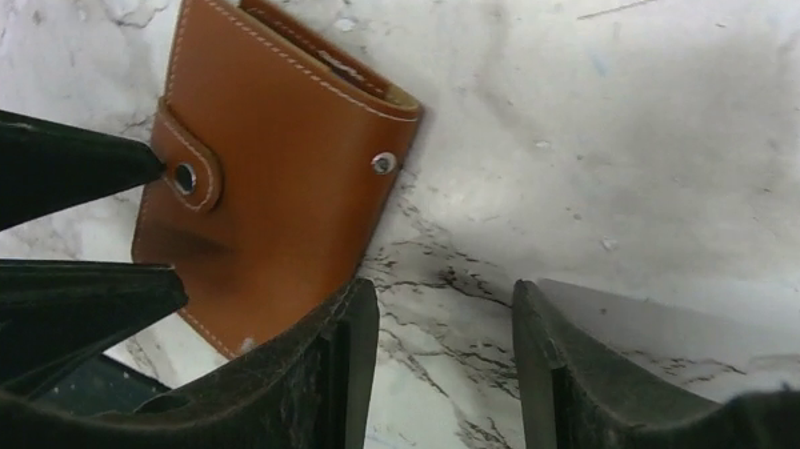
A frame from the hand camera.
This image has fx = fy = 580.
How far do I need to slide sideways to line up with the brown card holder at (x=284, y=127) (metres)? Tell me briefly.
Looks like 0.043 m to the left.
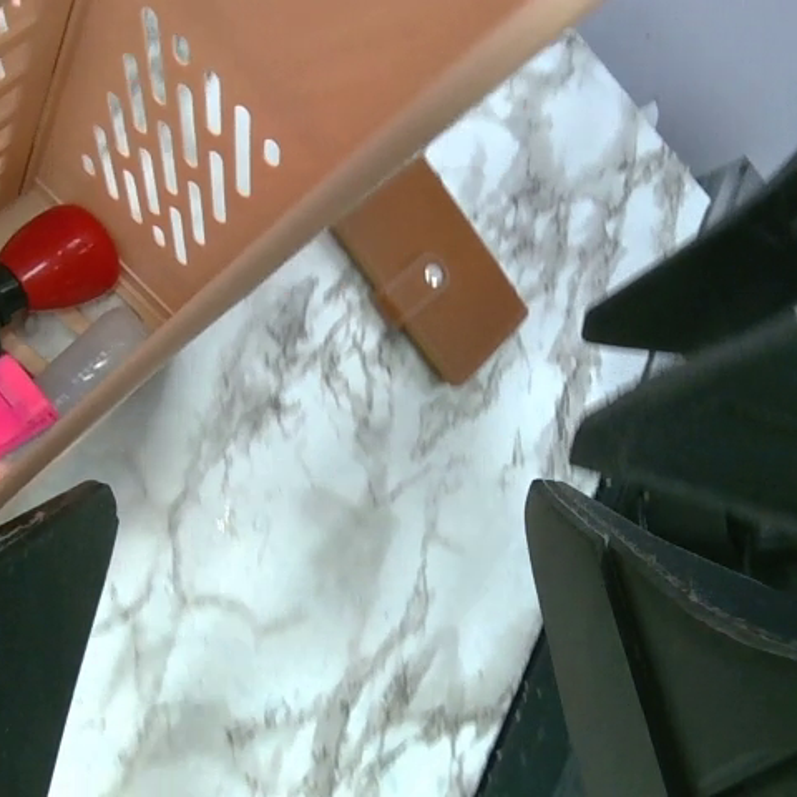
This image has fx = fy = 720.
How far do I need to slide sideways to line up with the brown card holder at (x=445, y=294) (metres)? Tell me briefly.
Looks like 0.053 m to the right.
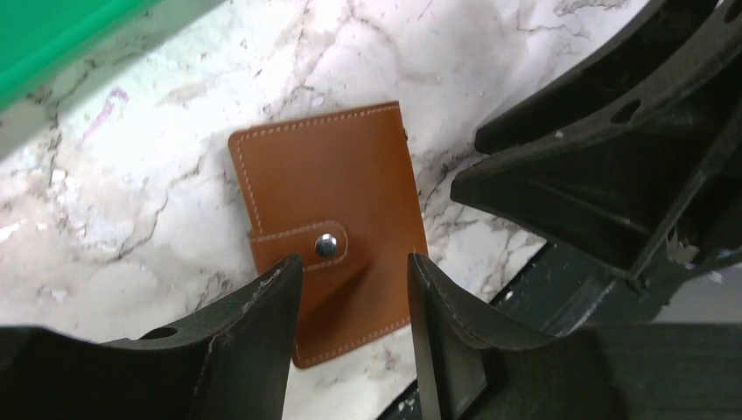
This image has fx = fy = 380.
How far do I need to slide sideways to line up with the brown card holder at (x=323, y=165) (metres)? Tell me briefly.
Looks like 0.014 m to the left.
